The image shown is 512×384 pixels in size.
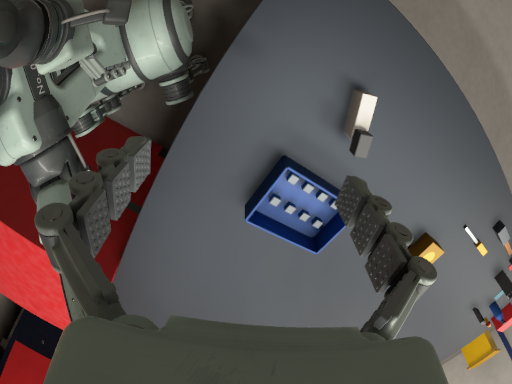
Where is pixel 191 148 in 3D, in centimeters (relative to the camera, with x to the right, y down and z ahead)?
(-14.2, -9.6, 55.4)

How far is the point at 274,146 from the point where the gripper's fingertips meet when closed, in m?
0.423

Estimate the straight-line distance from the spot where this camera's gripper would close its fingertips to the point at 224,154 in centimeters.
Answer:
42.7

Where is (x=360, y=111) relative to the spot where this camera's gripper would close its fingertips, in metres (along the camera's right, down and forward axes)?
(0.212, -0.149, 0.321)

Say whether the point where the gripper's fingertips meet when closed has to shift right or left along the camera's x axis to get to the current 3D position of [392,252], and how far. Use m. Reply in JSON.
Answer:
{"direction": "right", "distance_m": 0.063}

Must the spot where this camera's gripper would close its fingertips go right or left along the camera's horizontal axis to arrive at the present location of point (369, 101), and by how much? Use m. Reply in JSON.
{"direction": "right", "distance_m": 0.229}

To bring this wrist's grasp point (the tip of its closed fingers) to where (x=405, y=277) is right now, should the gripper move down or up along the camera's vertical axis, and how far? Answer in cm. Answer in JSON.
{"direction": "down", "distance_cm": 4.4}

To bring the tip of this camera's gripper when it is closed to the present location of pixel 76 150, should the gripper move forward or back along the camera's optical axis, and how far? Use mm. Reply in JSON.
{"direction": "forward", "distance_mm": 195}

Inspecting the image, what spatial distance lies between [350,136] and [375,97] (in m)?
0.098

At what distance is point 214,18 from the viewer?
3.520 ft

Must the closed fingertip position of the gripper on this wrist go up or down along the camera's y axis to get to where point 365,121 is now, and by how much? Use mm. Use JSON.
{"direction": "up", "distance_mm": 132}

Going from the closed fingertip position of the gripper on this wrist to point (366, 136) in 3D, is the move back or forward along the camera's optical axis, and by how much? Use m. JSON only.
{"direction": "forward", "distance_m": 0.316}

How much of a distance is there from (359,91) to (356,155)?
131 mm

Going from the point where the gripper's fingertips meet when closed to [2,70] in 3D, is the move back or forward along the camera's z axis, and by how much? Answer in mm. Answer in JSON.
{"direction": "forward", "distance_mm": 51}

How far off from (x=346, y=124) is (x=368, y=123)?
0.178ft

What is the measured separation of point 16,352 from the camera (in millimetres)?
1437

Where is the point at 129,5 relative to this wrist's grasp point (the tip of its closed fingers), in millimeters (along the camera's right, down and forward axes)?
(-108, -154, 20)

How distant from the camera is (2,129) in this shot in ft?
0.749

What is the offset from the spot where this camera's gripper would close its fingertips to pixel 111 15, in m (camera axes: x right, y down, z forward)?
(-0.122, -0.143, 0.016)

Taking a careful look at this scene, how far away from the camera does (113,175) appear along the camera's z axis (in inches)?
3.85
